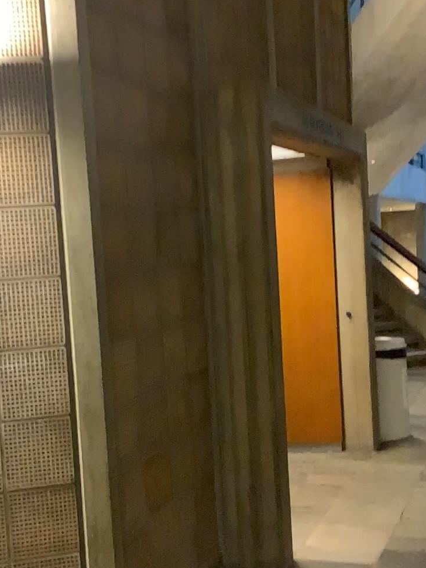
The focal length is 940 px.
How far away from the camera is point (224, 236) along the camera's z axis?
14.2 ft

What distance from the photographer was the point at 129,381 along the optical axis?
365 centimetres

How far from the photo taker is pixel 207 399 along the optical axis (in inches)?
174

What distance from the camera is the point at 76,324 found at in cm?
329

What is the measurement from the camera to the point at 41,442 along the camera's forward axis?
3.33 meters

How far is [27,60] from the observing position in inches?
129

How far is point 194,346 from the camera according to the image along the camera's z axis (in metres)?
4.39

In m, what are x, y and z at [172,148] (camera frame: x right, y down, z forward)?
(-0.18, -0.60, 4.18)

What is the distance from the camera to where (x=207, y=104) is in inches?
176

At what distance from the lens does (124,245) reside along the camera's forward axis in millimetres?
3647
